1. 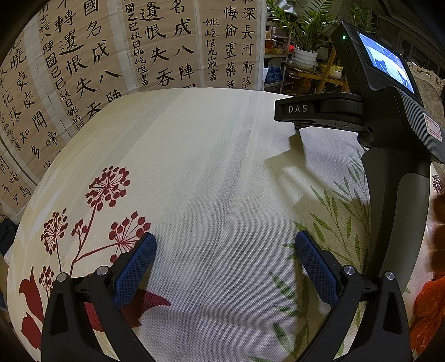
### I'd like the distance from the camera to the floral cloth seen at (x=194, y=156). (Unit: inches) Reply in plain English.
I'd say 6.4 inches.

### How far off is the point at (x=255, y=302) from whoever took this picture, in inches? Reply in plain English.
Roughly 3.5 inches from the viewpoint.

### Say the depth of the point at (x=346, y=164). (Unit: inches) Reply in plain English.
It's roughly 6.1 inches from the lens.

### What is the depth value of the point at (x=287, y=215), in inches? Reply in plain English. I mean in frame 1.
The camera is 4.9 inches from the point at (x=287, y=215).

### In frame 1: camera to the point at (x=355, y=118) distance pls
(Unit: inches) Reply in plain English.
Somewhere near 2.8 inches.

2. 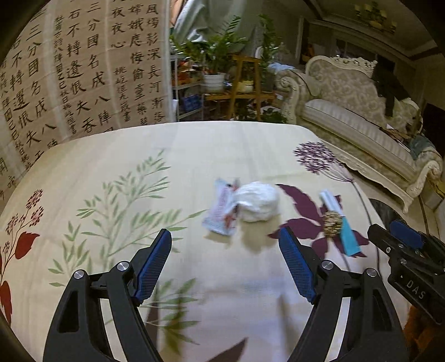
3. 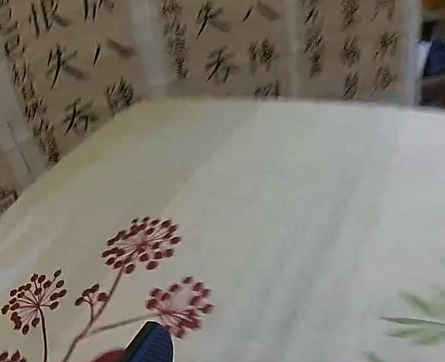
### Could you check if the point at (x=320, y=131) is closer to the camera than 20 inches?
Yes.

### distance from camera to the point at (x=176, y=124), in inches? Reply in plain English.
Roughly 16.9 inches from the viewpoint.

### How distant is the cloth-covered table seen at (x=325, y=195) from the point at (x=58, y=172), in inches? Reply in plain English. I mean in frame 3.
Somewhere around 11.2 inches.

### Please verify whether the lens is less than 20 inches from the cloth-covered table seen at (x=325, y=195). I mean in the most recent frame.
Yes.

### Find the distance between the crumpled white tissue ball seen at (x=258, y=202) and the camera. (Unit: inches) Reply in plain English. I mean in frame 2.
Its depth is about 6.1 inches.

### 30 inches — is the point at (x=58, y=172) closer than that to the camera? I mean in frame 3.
Yes.

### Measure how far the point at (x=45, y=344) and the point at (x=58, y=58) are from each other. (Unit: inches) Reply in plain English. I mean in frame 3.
My estimate is 24.1 inches.

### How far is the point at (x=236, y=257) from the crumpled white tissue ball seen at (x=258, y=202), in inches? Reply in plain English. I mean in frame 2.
~2.2 inches

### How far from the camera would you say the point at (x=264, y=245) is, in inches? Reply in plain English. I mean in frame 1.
Looks like 4.4 inches.

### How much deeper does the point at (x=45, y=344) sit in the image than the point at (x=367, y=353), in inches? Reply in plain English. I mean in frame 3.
About 1.9 inches.

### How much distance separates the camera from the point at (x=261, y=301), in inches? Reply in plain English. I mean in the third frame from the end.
About 3.5 inches from the camera.

